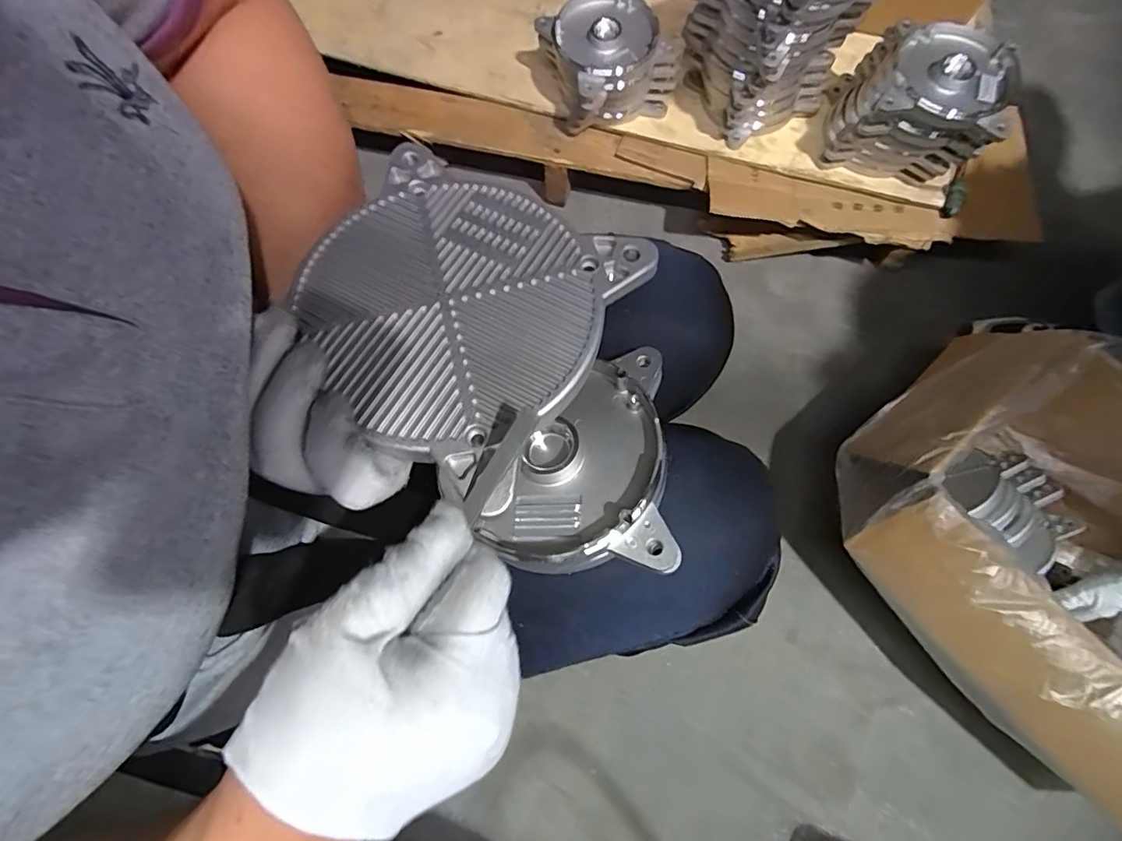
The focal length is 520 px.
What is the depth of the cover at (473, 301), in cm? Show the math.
Endpoints: (532, 194), (375, 441)
Actual size ~ 13.1 cm
Size in the image = sqrt((532 - 375)**2 + (441 - 194)**2) = 293 px
Distance from the camera = focal length * actual size / size in the image = 520 * 13.1 / 293 = 23.2 cm
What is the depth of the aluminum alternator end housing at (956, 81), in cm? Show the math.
Endpoints: (878, 81), (1018, 80)
Actual size ~ 15.9 cm
Size in the image = sqrt((1018 - 878)**2 + (81 - 80)**2) = 140 px
Distance from the camera = focal length * actual size / size in the image = 520 * 15.9 / 140 = 59.1 cm
